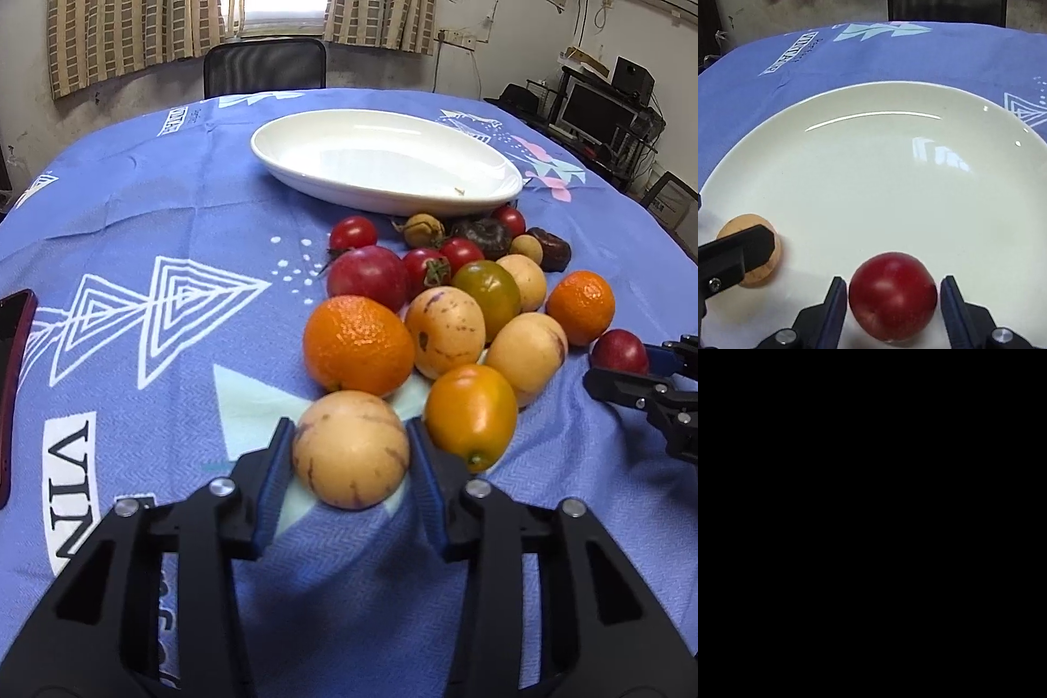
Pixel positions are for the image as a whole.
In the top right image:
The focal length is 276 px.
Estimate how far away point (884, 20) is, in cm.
101.6
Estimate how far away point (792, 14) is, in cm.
102.6
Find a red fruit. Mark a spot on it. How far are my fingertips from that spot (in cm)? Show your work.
Where the fingertips would meet: pixel (897, 291), depth: about 12.9 cm
Red fruit: pixel (893, 296), depth: about 10.8 cm
Ahead = object depth - fingertip depth = 10.8 - 12.9 = -2.1 cm
Right of the fingertips: about -0.2 cm
Down from the fingertips: about -0.3 cm
Straight-line distance = sqrt(ahead^2 + right^2 + down^2) = sqrt((-2.1)^2 + (-0.2)^2 + (-0.3)^2) = 2.1 cm
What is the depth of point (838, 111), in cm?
22.9
